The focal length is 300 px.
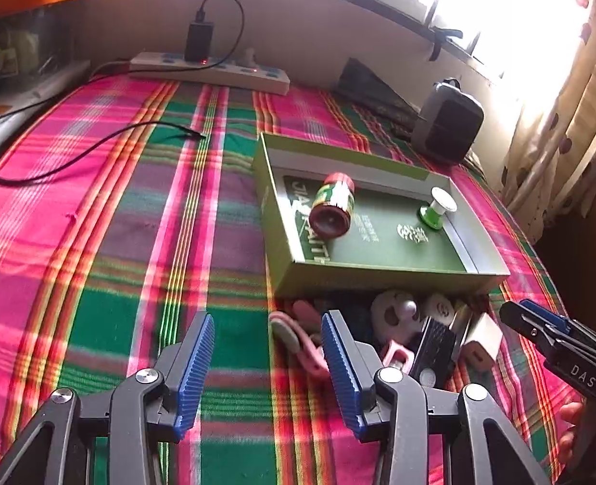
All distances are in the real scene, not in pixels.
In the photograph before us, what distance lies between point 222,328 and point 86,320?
79 millimetres

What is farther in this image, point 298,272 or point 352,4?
point 352,4

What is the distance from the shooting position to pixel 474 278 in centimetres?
22.0

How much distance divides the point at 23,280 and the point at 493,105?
92.5cm

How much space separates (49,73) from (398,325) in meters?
0.591

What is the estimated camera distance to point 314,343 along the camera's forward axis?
0.158 metres

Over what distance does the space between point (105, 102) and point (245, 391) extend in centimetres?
35.5

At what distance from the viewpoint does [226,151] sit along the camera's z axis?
26.9cm

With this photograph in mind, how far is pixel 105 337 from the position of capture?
128mm

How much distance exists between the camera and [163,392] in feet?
0.225

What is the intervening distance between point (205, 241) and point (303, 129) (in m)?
0.228

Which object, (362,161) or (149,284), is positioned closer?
(149,284)

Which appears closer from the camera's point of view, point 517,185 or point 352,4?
point 352,4

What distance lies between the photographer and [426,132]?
432mm

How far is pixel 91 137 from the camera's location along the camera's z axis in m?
0.227

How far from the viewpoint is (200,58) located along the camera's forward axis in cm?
38.4

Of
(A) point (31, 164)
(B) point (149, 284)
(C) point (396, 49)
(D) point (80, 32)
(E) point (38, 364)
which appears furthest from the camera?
(C) point (396, 49)

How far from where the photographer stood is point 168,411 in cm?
6.4

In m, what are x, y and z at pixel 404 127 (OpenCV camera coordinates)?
(0.217, -0.225, 0.534)

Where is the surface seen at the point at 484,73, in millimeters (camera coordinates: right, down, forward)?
(474, -407, 537)

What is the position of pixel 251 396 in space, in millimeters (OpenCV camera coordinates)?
(-23, 80, 138)

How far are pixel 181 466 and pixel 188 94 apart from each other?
1.336ft

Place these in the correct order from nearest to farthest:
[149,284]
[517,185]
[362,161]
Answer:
[149,284]
[362,161]
[517,185]
